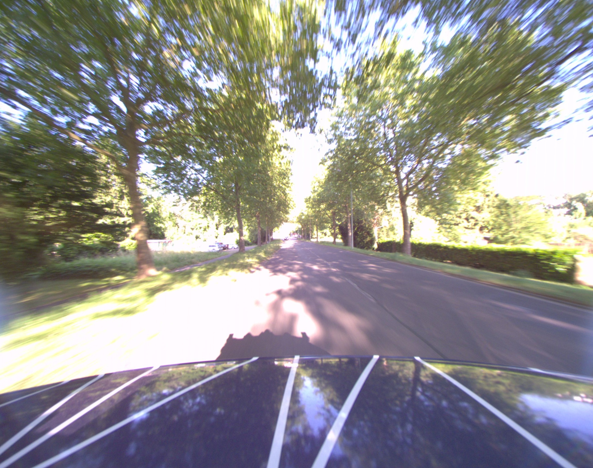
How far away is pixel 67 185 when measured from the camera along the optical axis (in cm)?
1373

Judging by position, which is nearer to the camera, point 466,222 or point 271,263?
point 271,263

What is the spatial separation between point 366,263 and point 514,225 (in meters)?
16.6

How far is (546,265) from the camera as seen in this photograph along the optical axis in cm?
1277

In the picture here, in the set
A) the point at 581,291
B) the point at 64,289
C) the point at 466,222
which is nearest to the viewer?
the point at 581,291

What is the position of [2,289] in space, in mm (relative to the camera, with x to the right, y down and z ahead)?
(-14329, 2690, 11395)

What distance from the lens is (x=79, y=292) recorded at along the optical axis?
1243 cm

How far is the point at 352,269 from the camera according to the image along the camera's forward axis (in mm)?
11491

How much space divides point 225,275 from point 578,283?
56.2 feet

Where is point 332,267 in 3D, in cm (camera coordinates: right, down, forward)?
(195, 179, 1251)

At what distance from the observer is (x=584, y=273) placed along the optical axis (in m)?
11.3

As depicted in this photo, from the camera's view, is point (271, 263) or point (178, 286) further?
point (271, 263)

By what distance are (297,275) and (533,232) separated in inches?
932

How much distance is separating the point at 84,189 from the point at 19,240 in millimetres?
5251

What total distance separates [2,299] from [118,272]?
6.07 m

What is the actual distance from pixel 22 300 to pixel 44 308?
10.5 feet

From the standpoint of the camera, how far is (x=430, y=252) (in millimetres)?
24023

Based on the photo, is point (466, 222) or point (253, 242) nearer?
point (466, 222)

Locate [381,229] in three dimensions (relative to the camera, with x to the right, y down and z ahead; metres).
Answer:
(14.86, -0.69, 40.47)

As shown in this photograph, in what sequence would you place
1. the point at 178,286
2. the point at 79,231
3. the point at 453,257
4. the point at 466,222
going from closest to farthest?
the point at 178,286 < the point at 79,231 < the point at 453,257 < the point at 466,222

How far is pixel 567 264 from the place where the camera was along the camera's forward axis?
1189cm

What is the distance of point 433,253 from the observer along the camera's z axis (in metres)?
23.6

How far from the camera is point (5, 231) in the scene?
10.6 m
